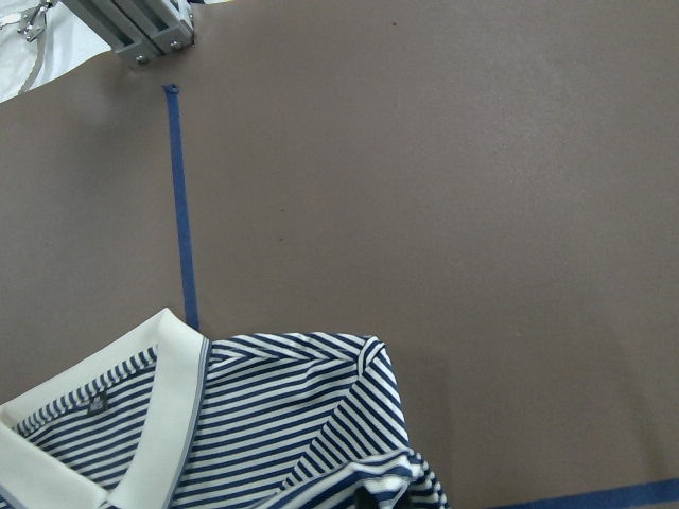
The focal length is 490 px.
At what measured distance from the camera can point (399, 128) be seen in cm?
33.6

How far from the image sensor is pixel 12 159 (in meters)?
0.43

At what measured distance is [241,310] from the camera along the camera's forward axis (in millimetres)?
332

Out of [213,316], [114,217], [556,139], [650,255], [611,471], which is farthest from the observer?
[114,217]

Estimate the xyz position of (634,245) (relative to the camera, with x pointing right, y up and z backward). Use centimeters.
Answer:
(16.5, 0.4, -27.6)

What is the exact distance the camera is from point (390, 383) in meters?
0.28

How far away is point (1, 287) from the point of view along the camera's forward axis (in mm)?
395

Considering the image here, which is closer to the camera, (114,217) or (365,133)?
(365,133)

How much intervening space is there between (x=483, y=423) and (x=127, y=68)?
393 mm

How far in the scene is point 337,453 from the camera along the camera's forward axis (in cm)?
27.9

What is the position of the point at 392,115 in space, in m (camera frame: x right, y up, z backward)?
(0.035, 0.096, -0.340)

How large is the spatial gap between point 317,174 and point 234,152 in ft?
0.23

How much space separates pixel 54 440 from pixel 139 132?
0.24 meters

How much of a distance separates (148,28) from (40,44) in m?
0.33

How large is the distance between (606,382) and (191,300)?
263mm

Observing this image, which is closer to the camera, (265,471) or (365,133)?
(265,471)

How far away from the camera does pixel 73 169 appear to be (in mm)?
408

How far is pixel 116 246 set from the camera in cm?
37.5

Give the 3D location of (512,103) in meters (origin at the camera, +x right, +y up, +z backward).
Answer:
(0.111, 0.097, -0.318)

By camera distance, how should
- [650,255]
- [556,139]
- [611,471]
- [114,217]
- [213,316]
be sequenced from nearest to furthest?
[611,471]
[650,255]
[556,139]
[213,316]
[114,217]

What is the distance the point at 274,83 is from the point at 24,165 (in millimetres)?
235

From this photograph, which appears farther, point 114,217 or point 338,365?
point 114,217

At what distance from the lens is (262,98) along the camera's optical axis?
374 mm
